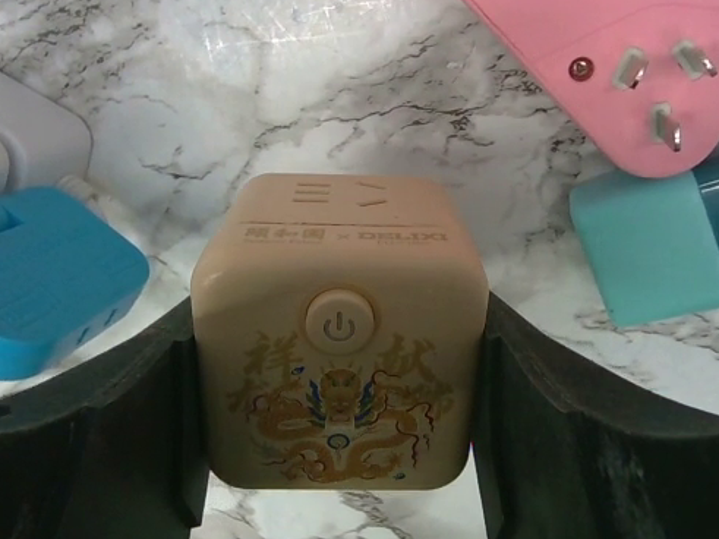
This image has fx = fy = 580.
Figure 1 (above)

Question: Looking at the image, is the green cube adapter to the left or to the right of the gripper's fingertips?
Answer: right

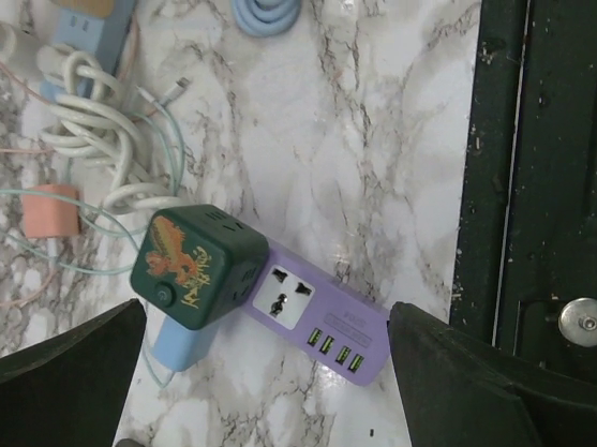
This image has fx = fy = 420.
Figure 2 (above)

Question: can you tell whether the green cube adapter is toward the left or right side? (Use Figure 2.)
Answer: left

